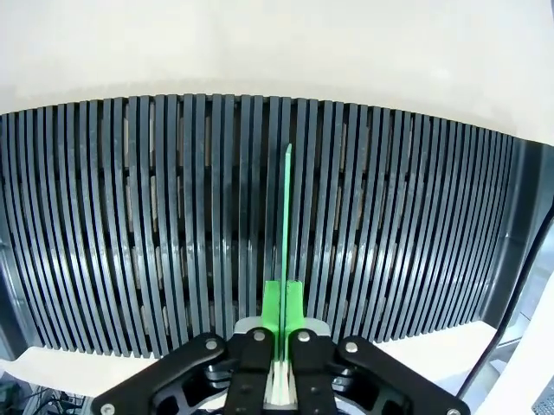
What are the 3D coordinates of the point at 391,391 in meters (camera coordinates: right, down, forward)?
(0.035, 0.053, 0.079)

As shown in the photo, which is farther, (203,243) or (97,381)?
(97,381)

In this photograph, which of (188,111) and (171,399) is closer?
(171,399)

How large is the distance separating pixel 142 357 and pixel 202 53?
0.226 m

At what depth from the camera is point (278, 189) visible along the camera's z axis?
0.180 m

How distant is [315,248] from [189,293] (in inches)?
3.41

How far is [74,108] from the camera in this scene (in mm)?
145

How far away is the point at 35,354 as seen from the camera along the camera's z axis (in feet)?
0.658

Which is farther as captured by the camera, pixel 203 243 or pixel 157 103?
pixel 203 243

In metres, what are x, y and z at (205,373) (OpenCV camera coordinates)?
(-0.024, 0.052, 0.092)

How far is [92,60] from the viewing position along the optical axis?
0.506ft

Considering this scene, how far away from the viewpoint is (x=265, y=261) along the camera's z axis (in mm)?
192

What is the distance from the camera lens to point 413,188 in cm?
19.5

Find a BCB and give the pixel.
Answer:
(287,215)

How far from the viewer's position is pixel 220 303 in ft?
0.640

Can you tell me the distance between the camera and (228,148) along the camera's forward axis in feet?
0.550

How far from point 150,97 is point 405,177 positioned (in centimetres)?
16.8

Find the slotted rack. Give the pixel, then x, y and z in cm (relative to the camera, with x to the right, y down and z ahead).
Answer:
(130, 225), at (-9.0, 0.6, 17.5)

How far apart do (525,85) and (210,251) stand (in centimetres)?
31.9
